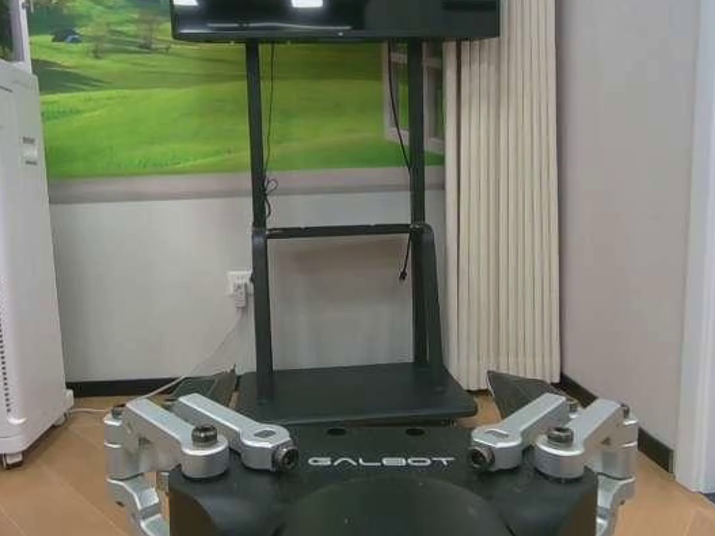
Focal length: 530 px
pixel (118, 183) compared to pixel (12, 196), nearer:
Pixel (12, 196)
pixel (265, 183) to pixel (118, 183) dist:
0.5 meters
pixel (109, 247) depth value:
1.8 meters
